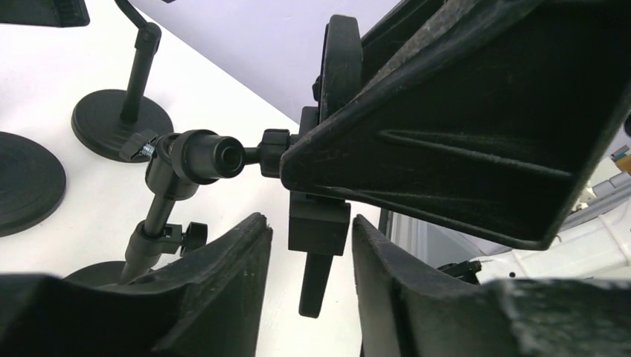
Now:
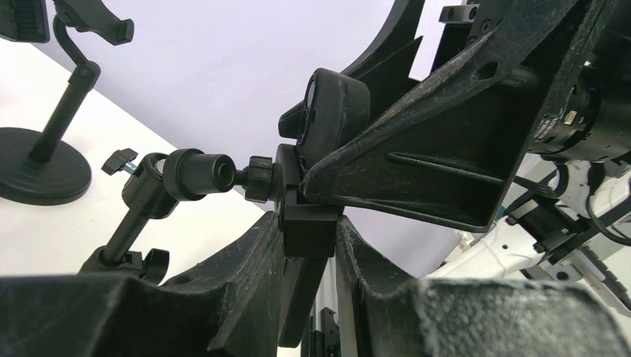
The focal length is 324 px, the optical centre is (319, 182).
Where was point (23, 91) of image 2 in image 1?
[117, 50]
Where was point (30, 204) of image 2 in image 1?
[124, 162]
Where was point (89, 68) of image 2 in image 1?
[149, 31]
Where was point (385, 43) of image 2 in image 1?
out of view
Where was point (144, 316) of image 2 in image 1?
on the gripper
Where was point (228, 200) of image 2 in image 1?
hidden
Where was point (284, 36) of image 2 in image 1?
out of view
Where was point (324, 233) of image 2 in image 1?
moved
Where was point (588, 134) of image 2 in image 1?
out of view
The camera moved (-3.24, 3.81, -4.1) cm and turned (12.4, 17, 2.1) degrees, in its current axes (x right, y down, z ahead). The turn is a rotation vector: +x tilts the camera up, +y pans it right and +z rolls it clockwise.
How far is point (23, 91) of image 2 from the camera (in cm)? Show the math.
Match in image 1: (117, 50)
Lens distortion: small
Without the rotation = (117, 50) rotated by (-12.4, -17, -2.1) degrees = (-34, 113)
Shift in x = -34 - 23 = -57 px
Pixels from centre = -34 - 319 = -353 px
Depth = (focal length * move right - pixels from centre * move ahead) / shift = (324 * (-3.24) - (-353) * (-4.1)) / (-57) = (-1049.76 - 1447.3) / (-57) = -2497.06 / (-57) = 43.8 cm
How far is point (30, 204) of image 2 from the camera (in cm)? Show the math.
Match in image 1: (124, 162)
Lens distortion: small
Without the rotation = (124, 162) rotated by (-12.4, -17, -2.1) degrees = (-46, 249)
Shift in x = -46 - 30 = -76 px
Pixels from centre = -46 - 319 = -365 px
Depth = (focal length * move right - pixels from centre * move ahead) / shift = (324 * (-3.24) - (-365) * (-4.1)) / (-76) = (-1049.76 - 1496.5) / (-76) = -2546.26 / (-76) = 33.5 cm
